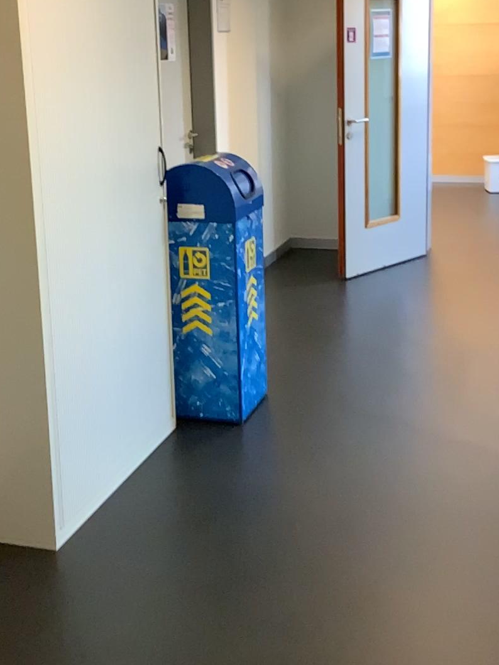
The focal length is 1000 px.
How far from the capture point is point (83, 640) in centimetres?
276

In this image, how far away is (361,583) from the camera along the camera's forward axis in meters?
2.98

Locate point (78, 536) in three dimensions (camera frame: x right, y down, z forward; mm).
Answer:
(-549, 654, 3315)

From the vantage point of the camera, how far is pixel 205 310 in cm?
398

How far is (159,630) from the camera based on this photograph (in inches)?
110

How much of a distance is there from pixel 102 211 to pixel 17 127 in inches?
23.4

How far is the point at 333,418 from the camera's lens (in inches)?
165

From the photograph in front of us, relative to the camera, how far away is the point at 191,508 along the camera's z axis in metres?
3.48

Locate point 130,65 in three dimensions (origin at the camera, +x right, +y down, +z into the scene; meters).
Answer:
(-0.42, -0.95, 3.49)

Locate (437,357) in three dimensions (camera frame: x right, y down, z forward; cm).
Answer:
(91, 12, 490)

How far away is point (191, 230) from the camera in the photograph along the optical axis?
3937 millimetres

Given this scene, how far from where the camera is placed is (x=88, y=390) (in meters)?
3.38

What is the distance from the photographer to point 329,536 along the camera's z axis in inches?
128
